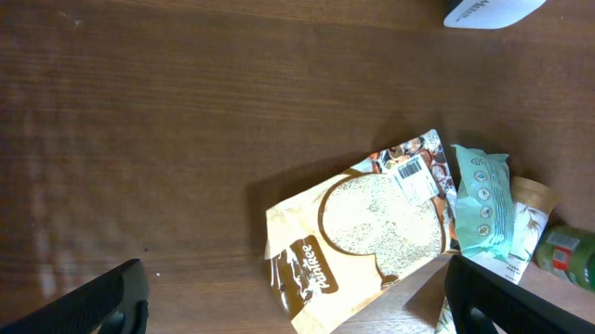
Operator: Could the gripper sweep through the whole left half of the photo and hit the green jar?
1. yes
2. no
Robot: 2.
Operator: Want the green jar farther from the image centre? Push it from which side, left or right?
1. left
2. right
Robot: 1.
